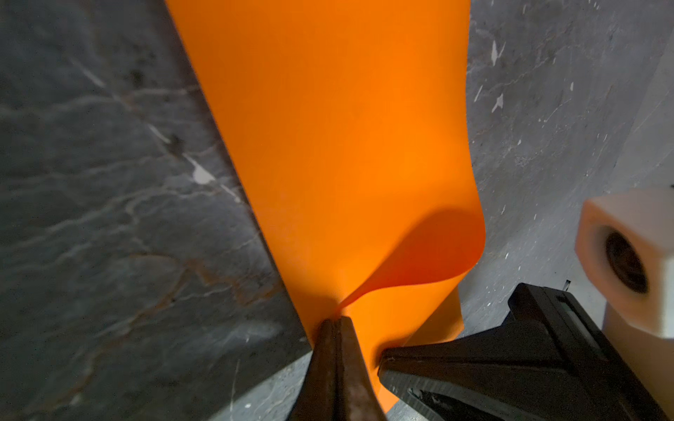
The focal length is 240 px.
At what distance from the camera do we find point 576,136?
0.727ft

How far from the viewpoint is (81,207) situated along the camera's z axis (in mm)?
45

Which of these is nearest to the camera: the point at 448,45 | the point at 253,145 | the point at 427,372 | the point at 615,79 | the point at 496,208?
the point at 253,145

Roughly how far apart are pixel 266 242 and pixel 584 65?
25.8 centimetres

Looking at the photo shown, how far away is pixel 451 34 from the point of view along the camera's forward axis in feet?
0.278

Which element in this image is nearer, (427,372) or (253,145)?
(253,145)

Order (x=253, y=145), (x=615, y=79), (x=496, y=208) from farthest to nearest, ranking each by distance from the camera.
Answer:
(x=615, y=79) → (x=496, y=208) → (x=253, y=145)

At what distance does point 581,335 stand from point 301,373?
5.12 inches

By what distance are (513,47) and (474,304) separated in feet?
0.569

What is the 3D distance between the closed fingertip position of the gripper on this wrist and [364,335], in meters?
0.020

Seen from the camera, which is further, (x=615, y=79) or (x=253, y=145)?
(x=615, y=79)

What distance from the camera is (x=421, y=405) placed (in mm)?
117

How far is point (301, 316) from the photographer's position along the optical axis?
8.3 cm

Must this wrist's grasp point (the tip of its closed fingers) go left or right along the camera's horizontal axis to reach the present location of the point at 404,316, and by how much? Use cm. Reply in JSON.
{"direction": "right", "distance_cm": 3.6}

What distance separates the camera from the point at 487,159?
0.132 meters

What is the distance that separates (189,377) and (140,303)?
2.8 centimetres

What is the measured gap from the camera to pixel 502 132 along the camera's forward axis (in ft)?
0.437

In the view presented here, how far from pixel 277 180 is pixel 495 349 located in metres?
0.122

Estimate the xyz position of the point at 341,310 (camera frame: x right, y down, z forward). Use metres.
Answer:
(0.002, 0.041, 0.093)

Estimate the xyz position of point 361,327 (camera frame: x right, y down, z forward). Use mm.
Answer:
(11, 53, 105)

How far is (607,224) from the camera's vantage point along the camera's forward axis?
0.249ft

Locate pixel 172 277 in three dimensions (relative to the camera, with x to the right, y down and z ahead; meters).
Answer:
(-0.040, 0.018, 0.057)

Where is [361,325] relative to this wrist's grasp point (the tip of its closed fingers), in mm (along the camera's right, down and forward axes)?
(12, 1, 10)

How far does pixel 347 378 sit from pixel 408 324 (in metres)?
0.069

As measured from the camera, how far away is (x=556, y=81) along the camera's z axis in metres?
0.155

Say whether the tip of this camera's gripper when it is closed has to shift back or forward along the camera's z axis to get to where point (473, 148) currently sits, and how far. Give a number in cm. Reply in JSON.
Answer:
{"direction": "forward", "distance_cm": 2.5}

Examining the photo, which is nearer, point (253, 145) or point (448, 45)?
point (253, 145)
